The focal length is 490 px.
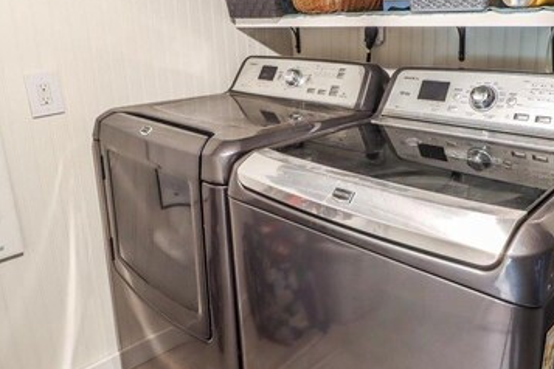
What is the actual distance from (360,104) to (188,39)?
0.80 meters

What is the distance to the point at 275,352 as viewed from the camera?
1243 millimetres

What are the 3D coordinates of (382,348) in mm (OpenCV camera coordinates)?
(207, 311, 956)

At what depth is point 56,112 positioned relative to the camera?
1.74 meters

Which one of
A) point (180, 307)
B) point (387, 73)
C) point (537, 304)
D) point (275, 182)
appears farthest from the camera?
point (387, 73)

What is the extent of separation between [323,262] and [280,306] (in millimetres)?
214

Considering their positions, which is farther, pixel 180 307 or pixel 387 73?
pixel 387 73

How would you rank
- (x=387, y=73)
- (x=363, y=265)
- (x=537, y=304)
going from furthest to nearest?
(x=387, y=73) > (x=363, y=265) > (x=537, y=304)

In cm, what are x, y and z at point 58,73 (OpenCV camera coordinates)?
(-72, -38, 172)

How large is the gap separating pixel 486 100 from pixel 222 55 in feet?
3.93

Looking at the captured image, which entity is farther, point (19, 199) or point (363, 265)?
point (19, 199)

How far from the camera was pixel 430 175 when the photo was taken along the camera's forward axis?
102 centimetres

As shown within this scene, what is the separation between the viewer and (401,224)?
86cm

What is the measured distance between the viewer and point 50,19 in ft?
5.47

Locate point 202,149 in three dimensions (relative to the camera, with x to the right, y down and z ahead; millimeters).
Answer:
(-180, -92, 1267)

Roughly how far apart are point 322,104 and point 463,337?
105 cm

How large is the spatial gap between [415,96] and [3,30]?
4.20 feet

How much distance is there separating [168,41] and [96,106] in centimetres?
36

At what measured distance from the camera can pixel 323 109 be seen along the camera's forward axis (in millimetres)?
1639

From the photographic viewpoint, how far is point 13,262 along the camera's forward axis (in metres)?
1.79

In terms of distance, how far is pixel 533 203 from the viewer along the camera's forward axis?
2.66ft

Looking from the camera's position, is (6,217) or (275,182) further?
(6,217)

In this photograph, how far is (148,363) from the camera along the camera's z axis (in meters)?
1.83
